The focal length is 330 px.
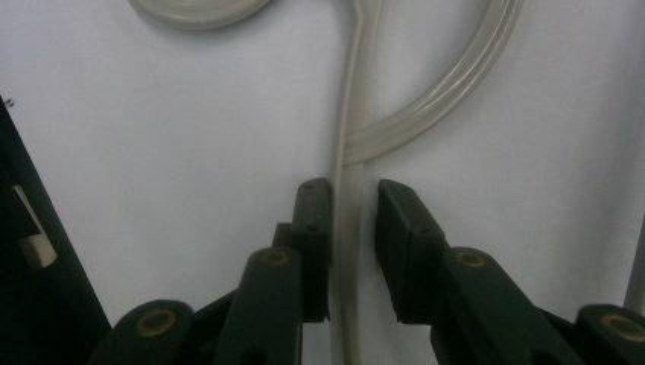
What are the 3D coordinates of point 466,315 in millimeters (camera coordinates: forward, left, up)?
(53, -23, -22)

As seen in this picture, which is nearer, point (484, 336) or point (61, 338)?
point (484, 336)

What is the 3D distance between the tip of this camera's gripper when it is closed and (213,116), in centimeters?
5.4

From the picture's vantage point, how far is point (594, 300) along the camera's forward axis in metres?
0.102

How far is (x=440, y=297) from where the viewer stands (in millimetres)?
66

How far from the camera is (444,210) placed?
0.107 m

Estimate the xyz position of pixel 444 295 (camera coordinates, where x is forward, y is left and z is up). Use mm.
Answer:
(63, -23, -22)

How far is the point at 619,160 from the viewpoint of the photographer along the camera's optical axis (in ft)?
0.341

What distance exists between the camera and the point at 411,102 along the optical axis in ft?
0.293

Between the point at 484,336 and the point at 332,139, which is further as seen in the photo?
the point at 332,139

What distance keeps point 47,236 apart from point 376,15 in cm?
13.2

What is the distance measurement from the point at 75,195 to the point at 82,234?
1.4 cm

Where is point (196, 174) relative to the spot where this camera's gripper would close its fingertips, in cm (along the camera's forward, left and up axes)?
(0.0, 5.1, 0.9)

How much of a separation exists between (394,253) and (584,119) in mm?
83

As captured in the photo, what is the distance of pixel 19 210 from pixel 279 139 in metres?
0.096

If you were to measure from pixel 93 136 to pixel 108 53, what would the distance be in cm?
3.0

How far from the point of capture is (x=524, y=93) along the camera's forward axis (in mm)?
107

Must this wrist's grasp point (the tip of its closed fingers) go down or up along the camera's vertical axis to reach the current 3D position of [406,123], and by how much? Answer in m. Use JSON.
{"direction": "up", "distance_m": 0.022}

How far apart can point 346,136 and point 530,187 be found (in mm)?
64

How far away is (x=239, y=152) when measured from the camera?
0.112 metres

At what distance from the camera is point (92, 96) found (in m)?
0.116

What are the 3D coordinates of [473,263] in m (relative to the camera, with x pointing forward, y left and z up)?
(0.064, -0.029, -0.016)

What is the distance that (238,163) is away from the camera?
0.112 metres

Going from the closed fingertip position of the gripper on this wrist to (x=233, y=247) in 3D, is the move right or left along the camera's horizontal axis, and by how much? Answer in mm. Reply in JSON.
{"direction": "left", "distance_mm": 38}

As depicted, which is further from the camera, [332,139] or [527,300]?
[332,139]
